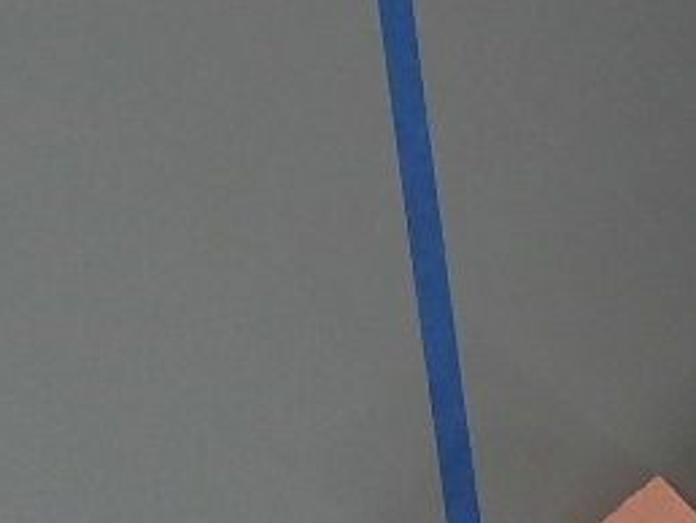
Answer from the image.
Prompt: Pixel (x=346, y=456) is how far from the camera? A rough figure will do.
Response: 0.37 meters

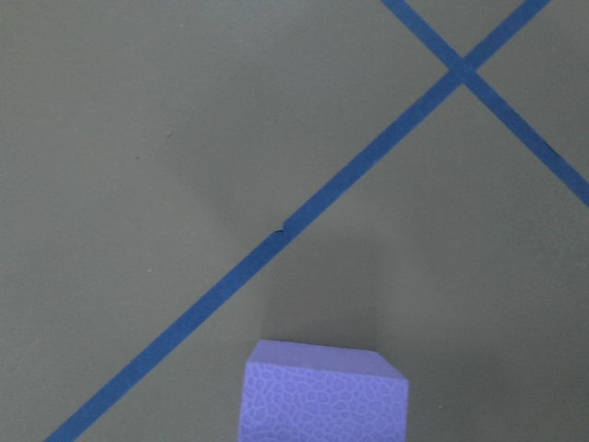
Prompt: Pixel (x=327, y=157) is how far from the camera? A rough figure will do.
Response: 0.23 meters

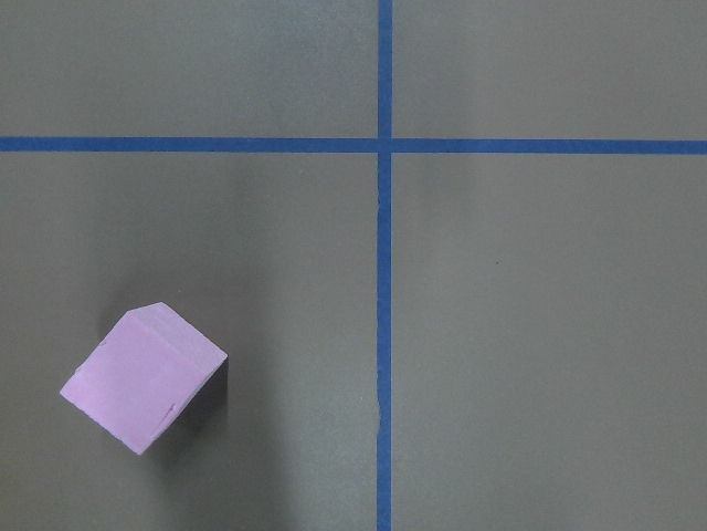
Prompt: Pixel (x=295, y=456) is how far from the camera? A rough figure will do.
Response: 0.36 meters

